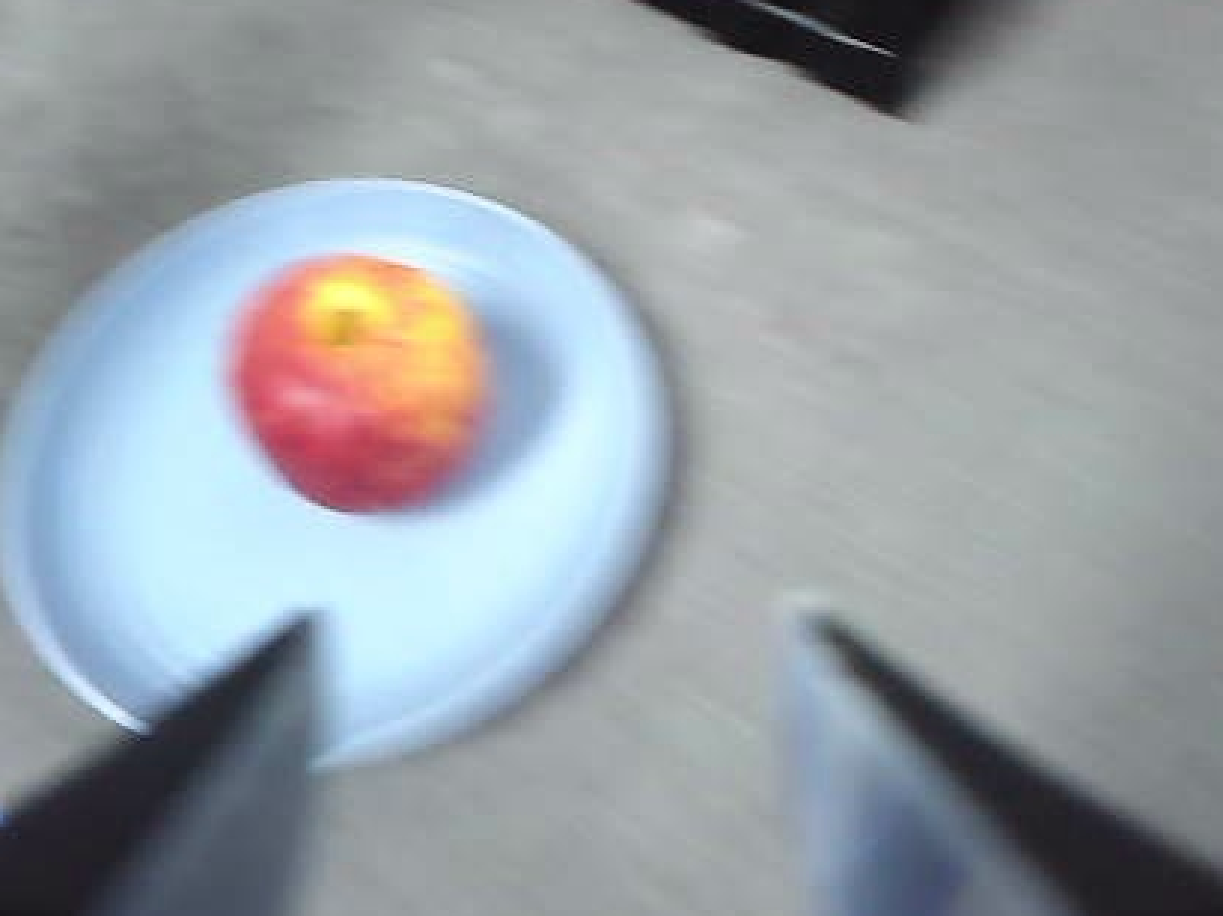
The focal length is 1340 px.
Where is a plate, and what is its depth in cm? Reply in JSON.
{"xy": [546, 507], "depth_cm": 41.7}
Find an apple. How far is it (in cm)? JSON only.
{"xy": [361, 379], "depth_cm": 35.4}
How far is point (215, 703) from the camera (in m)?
0.106
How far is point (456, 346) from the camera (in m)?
0.369
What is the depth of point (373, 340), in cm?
35.5
